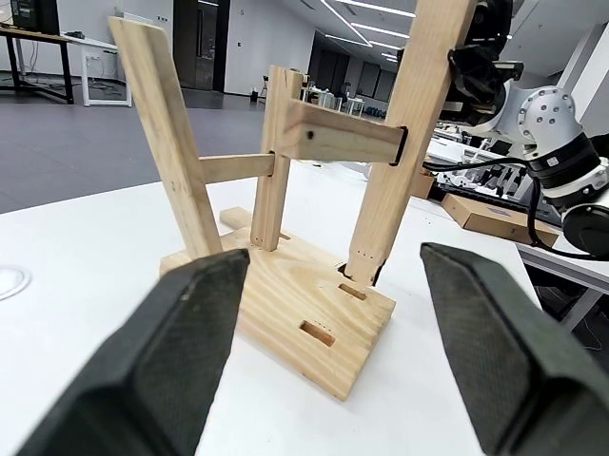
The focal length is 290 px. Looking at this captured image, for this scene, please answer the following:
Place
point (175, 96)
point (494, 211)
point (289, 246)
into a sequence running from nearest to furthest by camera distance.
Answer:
point (175, 96), point (289, 246), point (494, 211)

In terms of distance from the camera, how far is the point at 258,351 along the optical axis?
28.1cm

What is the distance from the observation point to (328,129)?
17.1 cm

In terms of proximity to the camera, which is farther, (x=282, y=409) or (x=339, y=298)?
(x=339, y=298)

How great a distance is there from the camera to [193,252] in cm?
28.4

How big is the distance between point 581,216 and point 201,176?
40.2 centimetres

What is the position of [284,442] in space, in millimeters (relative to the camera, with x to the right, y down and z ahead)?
(-28, 150, 217)

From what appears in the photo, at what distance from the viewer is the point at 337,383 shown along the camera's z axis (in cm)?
24.7

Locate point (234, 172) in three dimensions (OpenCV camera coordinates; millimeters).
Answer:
(-87, -71, 289)

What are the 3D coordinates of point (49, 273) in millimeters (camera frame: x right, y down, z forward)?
(-286, 32, 303)

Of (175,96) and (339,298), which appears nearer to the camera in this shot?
(175,96)

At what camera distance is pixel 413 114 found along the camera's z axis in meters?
0.222

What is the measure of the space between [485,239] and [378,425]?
0.626m

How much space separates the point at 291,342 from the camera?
0.264 metres

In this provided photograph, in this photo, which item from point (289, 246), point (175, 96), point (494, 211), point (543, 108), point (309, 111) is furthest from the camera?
point (494, 211)

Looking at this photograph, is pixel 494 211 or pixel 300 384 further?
pixel 494 211

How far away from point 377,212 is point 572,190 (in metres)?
0.237

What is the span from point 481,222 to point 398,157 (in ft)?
1.952

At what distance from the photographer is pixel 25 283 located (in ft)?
0.930

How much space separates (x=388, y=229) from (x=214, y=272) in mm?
211

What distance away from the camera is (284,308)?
0.974 feet

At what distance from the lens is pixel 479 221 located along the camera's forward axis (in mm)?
722

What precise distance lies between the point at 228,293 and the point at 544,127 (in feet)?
1.210
